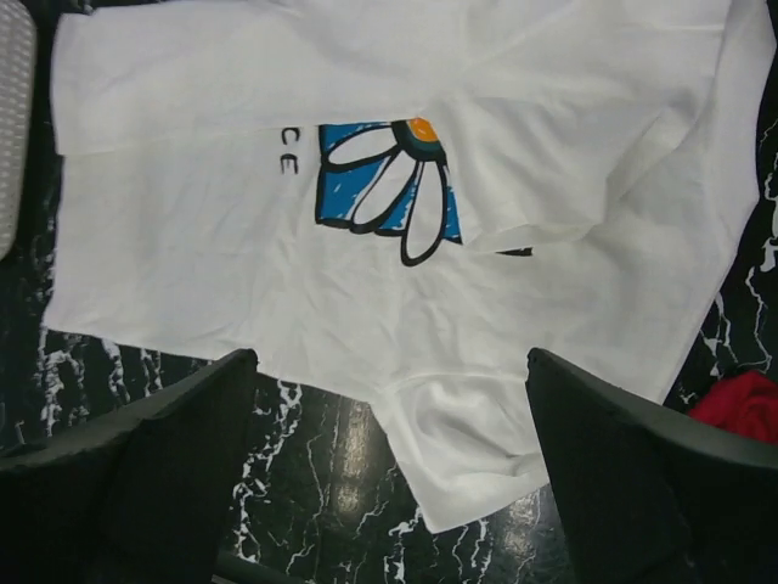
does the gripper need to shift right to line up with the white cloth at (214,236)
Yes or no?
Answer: no
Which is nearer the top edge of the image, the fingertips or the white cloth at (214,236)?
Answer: the white cloth at (214,236)
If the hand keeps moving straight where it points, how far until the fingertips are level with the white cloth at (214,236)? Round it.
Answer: 26 cm
